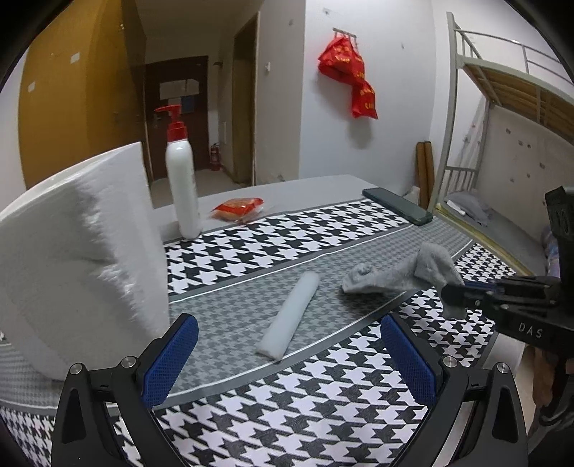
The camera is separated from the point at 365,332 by 0.192 m.
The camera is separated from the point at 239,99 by 2.158 m.
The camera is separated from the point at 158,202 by 2.340 m.
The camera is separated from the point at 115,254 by 0.097 m.
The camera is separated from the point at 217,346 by 0.176 m.
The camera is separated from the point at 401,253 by 0.301 m.
